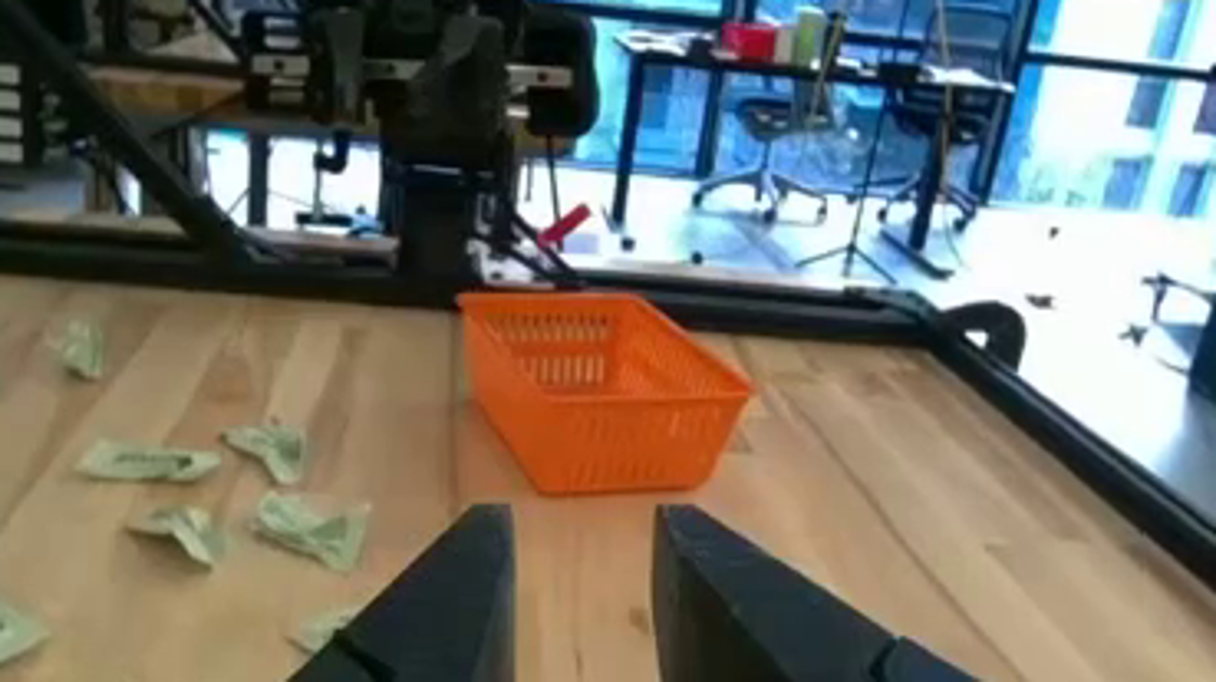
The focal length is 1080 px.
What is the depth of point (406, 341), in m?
0.693
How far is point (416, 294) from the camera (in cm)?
75.4
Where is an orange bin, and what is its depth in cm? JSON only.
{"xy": [594, 406], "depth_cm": 48.6}
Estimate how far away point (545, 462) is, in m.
0.499
